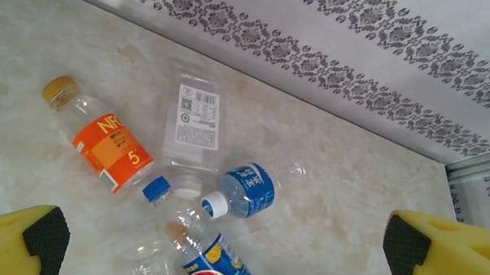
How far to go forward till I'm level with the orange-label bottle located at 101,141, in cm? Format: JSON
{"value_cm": 22.9}

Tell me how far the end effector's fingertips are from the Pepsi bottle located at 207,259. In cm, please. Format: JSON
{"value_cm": 28.8}

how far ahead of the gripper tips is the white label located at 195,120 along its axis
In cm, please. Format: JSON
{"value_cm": 30.6}

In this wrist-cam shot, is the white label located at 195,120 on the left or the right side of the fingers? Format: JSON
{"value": "left"}

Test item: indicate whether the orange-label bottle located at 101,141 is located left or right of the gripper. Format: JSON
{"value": "left"}

